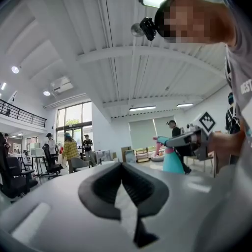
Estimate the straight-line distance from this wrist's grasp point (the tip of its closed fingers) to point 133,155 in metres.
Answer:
4.08

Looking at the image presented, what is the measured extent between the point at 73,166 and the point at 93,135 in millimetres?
3246

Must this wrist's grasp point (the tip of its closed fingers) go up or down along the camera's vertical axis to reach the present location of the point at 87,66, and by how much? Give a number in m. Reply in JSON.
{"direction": "up", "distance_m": 1.329}

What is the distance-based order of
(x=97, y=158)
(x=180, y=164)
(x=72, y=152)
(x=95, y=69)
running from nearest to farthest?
(x=180, y=164), (x=95, y=69), (x=72, y=152), (x=97, y=158)

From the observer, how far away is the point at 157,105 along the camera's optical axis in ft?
13.21

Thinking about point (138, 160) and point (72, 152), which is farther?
point (138, 160)

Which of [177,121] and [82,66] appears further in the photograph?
[177,121]

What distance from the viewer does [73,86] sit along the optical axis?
429.5 cm

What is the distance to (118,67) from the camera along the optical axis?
144.4 cm

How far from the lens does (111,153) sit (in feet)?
14.28

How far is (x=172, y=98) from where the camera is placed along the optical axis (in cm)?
304.3

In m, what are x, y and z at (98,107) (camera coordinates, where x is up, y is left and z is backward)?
(0.688, 1.048, -2.647)

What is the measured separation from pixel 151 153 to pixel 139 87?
3.80 metres

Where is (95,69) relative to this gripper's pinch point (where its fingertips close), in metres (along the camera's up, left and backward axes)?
(1.332, 0.650, -1.221)

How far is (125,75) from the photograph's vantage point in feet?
5.64

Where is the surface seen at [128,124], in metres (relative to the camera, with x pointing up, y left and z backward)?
(0.081, -0.147, -4.833)

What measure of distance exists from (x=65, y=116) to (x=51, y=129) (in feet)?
5.09

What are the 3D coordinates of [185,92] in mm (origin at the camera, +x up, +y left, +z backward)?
(1544, -2773, -2809)

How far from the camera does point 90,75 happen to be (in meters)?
1.43

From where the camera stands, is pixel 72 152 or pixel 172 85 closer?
pixel 72 152

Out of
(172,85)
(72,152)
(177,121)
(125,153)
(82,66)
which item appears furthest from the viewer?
(177,121)

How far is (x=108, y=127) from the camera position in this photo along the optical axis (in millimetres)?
4695

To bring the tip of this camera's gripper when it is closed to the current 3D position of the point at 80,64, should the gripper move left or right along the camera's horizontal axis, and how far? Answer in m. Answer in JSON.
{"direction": "left", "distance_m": 0.795}

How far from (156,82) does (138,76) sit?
727 millimetres

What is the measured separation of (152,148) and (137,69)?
4509 mm

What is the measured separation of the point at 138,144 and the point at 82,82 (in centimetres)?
437.4

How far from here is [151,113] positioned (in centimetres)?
508.4
